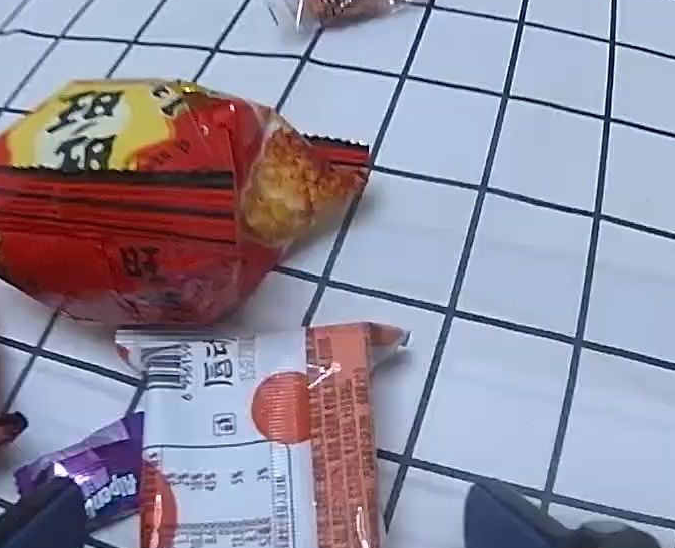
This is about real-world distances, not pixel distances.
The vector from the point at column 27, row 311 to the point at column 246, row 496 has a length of eleven centimetres.
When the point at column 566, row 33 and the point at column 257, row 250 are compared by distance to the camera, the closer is the point at column 257, row 250.
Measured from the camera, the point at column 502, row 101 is twenty-six centimetres away.
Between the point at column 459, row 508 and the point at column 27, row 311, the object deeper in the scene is the point at column 27, row 311.
